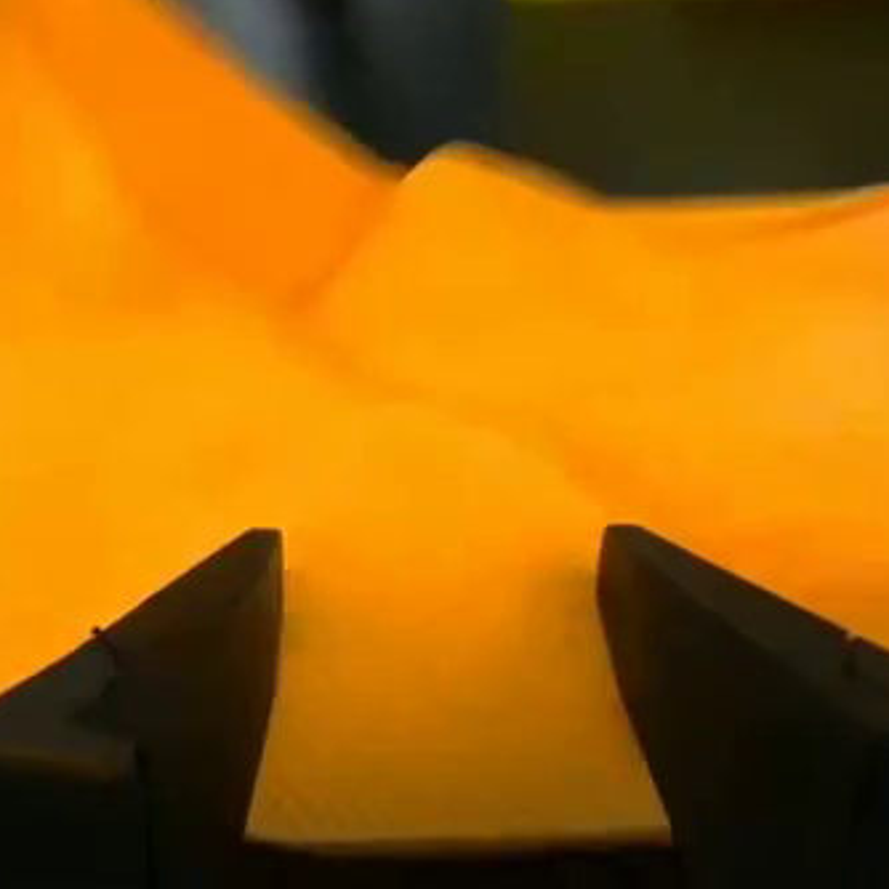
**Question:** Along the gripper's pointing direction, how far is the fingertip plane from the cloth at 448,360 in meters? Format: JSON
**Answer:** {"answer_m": 0.062}

